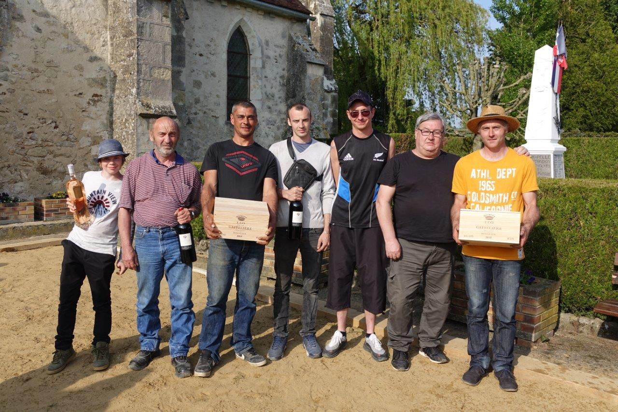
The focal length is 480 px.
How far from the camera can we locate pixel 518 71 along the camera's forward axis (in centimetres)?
2252

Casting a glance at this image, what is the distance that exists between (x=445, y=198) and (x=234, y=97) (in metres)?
9.93

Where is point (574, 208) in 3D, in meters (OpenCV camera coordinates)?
(2.56, 0.02, 4.62)

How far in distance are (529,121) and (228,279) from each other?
828 centimetres

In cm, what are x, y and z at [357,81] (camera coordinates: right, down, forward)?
(190, -487, 1880)

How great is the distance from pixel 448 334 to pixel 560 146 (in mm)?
6990

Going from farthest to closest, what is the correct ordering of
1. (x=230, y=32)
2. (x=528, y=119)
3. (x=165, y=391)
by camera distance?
(x=230, y=32)
(x=528, y=119)
(x=165, y=391)

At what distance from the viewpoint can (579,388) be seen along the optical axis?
3.21m

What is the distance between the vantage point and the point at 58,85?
365 inches

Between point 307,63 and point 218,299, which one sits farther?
point 307,63

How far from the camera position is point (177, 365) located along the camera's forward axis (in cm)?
346

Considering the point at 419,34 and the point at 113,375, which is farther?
the point at 419,34

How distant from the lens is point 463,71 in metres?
18.3

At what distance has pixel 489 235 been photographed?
3127mm

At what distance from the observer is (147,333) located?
362 centimetres

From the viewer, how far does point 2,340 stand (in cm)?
403

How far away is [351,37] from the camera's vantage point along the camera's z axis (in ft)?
61.2

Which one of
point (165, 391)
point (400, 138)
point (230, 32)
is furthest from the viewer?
point (400, 138)

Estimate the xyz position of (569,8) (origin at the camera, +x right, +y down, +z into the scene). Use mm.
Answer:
(13831, -10459, 25438)

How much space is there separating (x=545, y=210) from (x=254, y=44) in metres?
9.70

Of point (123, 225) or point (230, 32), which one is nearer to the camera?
point (123, 225)

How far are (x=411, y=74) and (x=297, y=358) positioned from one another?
16085 mm

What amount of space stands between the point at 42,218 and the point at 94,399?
6.77 metres
